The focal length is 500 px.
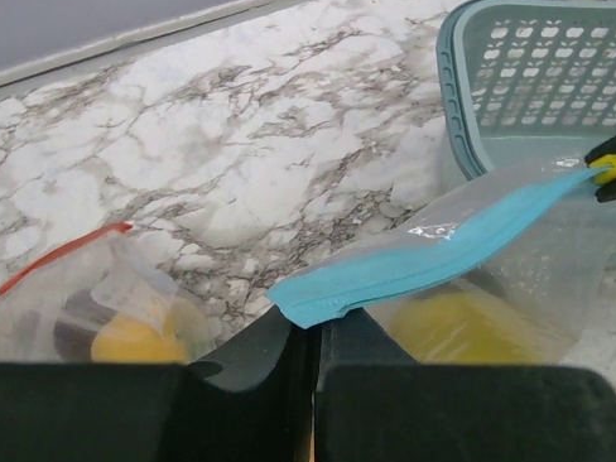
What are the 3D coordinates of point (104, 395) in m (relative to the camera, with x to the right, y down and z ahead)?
(-0.013, 0.011, 0.033)

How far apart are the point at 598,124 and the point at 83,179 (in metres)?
0.545

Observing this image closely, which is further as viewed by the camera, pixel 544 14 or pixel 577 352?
pixel 577 352

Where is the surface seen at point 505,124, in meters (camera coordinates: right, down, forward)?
(0.209, -0.113, 0.505)

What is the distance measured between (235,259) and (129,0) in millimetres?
341

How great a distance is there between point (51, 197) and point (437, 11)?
497mm

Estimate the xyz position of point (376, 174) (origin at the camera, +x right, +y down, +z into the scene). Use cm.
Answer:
(7.2, -5.9, 51.3)

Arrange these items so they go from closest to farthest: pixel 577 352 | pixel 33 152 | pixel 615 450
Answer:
pixel 615 450
pixel 577 352
pixel 33 152

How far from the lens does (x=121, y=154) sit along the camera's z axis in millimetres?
535

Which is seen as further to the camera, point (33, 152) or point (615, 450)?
point (33, 152)

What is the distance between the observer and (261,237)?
489 mm

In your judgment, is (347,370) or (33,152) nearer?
(347,370)

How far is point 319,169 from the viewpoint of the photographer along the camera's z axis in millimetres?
518

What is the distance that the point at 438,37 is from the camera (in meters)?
0.364

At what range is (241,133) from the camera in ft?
1.773

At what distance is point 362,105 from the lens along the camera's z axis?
55.0 centimetres

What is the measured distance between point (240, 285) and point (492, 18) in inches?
12.58

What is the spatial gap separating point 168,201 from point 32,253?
13.5 cm

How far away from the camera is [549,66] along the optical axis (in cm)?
43.3

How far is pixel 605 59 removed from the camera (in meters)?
0.425

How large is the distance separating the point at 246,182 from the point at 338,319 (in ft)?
1.399

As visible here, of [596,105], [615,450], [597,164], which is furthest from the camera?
[596,105]

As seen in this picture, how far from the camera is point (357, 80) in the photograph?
56.5 centimetres
